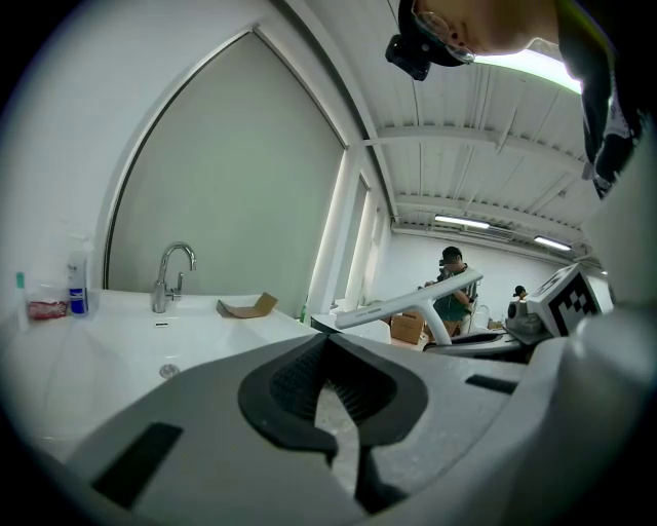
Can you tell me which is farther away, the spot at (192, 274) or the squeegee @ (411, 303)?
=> The spot at (192, 274)
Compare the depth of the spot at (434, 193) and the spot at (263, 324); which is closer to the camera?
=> The spot at (263, 324)
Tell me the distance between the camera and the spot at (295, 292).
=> 4.7 feet
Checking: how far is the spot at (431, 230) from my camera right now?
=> 11.9 feet
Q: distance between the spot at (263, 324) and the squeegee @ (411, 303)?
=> 2.0 feet
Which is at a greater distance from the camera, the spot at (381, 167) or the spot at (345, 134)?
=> The spot at (381, 167)
